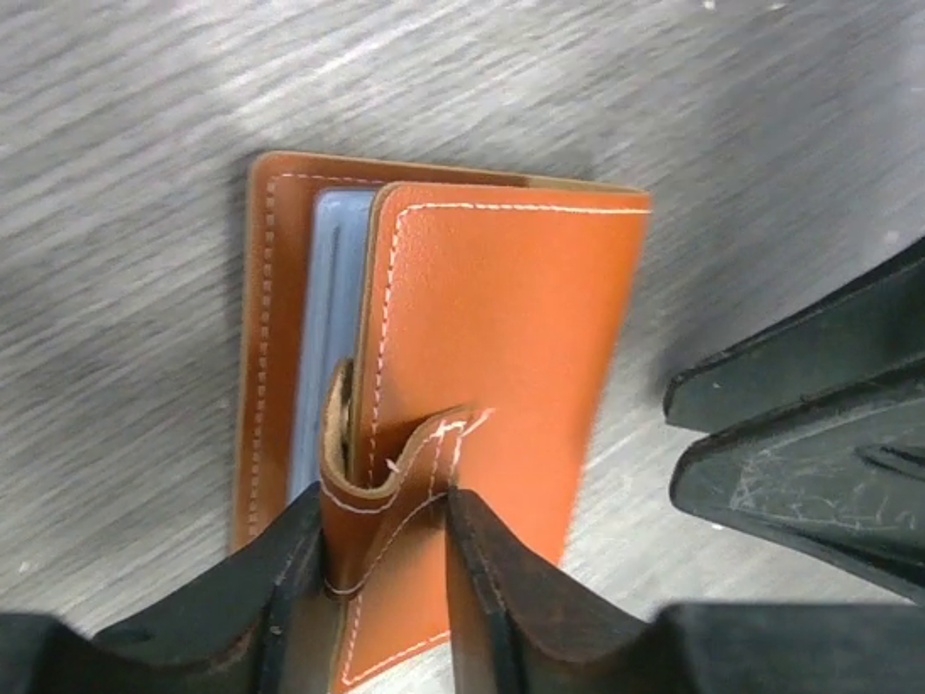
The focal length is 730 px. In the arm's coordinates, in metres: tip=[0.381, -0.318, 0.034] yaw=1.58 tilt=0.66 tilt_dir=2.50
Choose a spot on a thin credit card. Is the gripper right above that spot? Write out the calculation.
Thin credit card: pixel (344, 203)
Spot straight below the gripper: (385, 498)
Error right in the picture ≈ -0.007 m
Error up in the picture ≈ 0.058 m
Picture right, in the arm's axes = (cos(yaw), sin(yaw)) = (cos(1.58), sin(1.58)) = (-0.009, 1.000)
Picture up, in the arm's axes = (-sin(yaw), cos(yaw)) = (-1.000, -0.009)
Move = error right * picture right + error up * picture up = -0.007 * (-0.009, 1.000) + 0.058 * (-1.000, -0.009) = (-0.058, -0.008) m
Target = tip + move = (0.381, -0.318) + (-0.058, -0.008) = (0.323, -0.326) m
Length of the move = sqrt((-0.058)^2 + (-0.008)^2) = 0.059 m
Lined up (within 0.02 m)? 0.059 >= 0.02, so no
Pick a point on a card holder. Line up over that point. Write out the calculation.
Card holder: pixel (503, 253)
Spot straight below the gripper: (385, 498)
Error right in the picture ≈ 0.017 m
Error up in the picture ≈ 0.050 m
Picture right, in the arm's axes = (cos(yaw), sin(yaw)) = (cos(1.58), sin(1.58)) = (-0.009, 1.000)
Picture up, in the arm's axes = (-sin(yaw), cos(yaw)) = (-1.000, -0.009)
Move = error right * picture right + error up * picture up = 0.017 * (-0.009, 1.000) + 0.050 * (-1.000, -0.009) = (-0.050, 0.017) m
Target = tip + move = (0.381, -0.318) + (-0.050, 0.017) = (0.331, -0.301) m
Length of the move = sqrt((-0.050)^2 + 0.017^2) = 0.053 m
Lined up before moving (within 0.02 m)? 0.053 >= 0.02, so no
